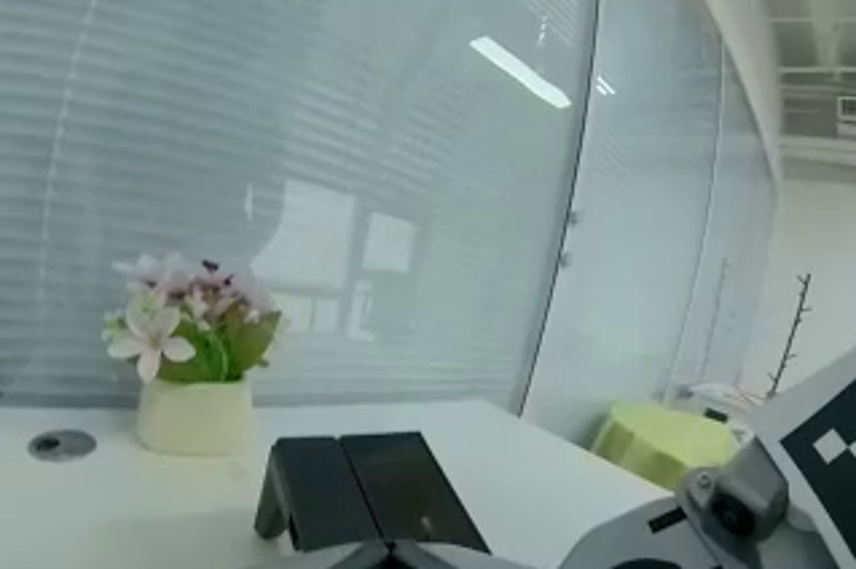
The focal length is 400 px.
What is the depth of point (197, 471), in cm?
36.6
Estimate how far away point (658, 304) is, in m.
1.221
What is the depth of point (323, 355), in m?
0.610
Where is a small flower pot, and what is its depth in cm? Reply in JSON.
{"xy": [181, 420], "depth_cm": 37.5}
